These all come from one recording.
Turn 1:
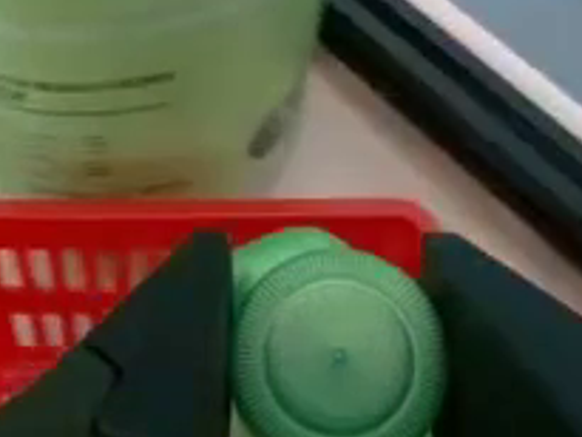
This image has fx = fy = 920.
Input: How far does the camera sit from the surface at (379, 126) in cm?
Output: Roughly 27.4 cm from the viewpoint.
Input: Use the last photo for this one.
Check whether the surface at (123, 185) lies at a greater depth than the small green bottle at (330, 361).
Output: yep
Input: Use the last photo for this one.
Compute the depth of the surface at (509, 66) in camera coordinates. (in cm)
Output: Estimated at 27.7 cm.
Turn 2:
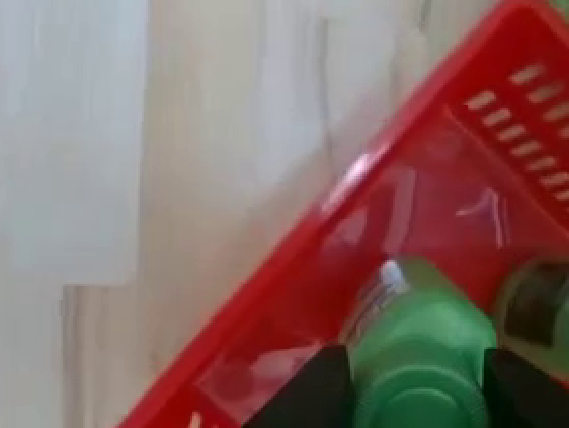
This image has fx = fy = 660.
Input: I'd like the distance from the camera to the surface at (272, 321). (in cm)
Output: Close to 20.3 cm.
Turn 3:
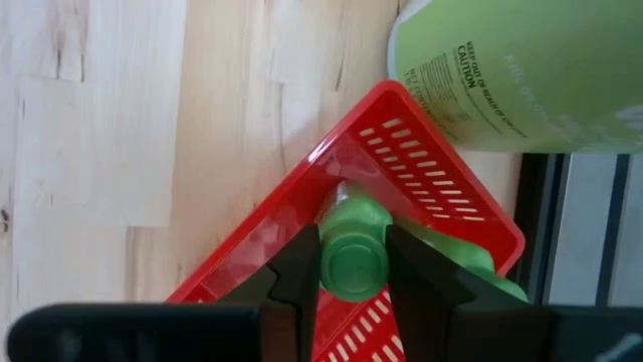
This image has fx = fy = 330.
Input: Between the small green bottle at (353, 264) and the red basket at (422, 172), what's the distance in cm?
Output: Estimated: 9.4 cm.
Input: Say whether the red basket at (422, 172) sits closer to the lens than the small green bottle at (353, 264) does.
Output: nope
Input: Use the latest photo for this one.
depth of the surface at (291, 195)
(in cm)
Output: Roughly 18.7 cm from the viewpoint.
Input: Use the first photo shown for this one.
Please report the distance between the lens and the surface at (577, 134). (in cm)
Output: Around 26.3 cm.
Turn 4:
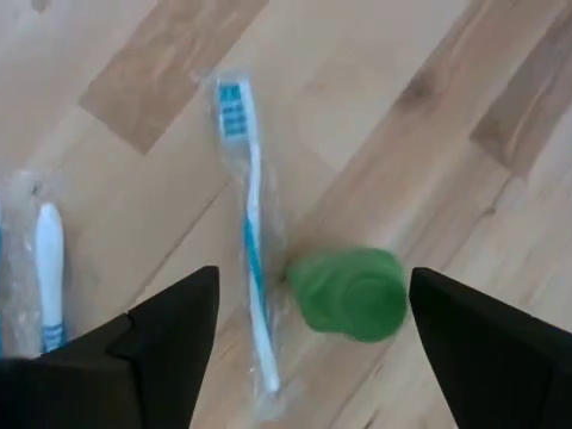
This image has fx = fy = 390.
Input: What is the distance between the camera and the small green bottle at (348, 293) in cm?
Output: I'd estimate 11.6 cm.
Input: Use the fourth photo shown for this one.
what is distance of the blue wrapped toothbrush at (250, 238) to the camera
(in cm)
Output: Approximately 19.8 cm.
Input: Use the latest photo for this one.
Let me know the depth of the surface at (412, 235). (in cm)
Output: About 20.8 cm.
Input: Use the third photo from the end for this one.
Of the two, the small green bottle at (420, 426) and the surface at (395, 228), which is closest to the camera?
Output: The small green bottle at (420, 426) is the nearer one.
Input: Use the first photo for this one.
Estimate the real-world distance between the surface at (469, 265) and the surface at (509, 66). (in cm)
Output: 19.6 cm
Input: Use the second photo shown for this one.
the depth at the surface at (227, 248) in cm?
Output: It's about 20.5 cm away.
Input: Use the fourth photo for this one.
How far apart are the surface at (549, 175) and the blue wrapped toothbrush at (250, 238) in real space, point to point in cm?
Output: Looks like 16.8 cm.
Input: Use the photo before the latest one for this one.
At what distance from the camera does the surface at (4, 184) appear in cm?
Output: I'd estimate 15.4 cm.
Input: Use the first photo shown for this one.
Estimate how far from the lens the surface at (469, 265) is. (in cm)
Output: Roughly 9.4 cm from the viewpoint.
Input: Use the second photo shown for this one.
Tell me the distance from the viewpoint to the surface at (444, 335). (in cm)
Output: That's 10.0 cm.
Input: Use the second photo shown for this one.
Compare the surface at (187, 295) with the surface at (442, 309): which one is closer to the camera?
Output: The surface at (442, 309) is closer to the camera.
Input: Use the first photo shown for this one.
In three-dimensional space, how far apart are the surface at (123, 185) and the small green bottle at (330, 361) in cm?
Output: About 13.4 cm, straight-line.
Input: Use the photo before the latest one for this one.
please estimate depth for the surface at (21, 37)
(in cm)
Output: It's about 15.1 cm away.
